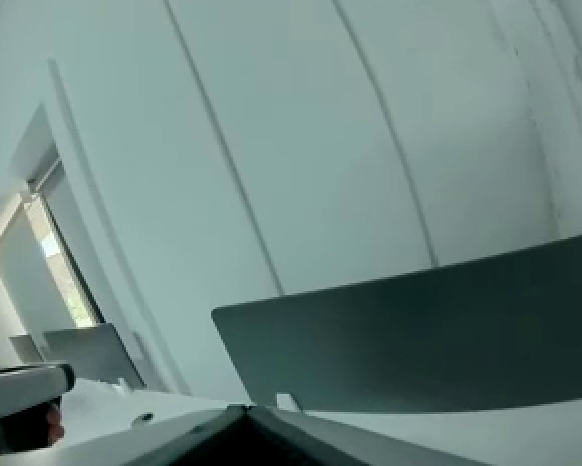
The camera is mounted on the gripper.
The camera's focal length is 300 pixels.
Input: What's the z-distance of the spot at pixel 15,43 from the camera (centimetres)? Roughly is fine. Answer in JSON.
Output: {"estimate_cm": 82}
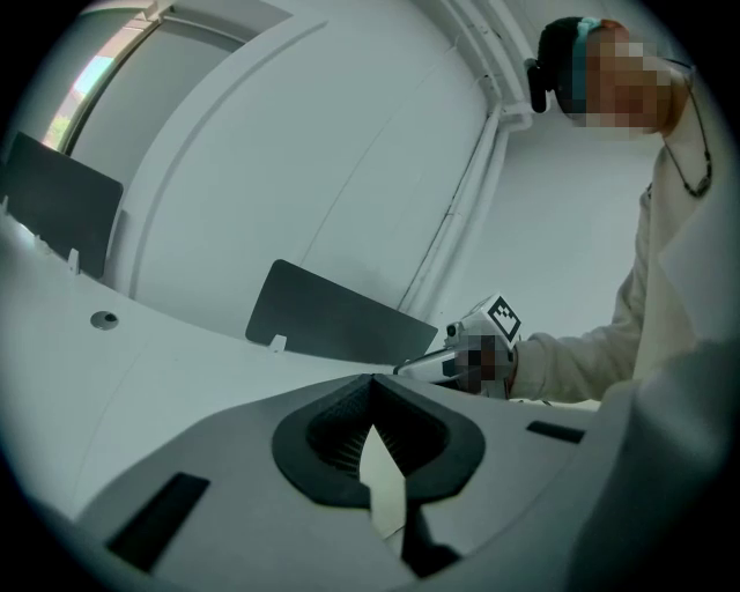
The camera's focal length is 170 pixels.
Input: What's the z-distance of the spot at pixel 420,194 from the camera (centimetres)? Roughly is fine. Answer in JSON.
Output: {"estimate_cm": 72}
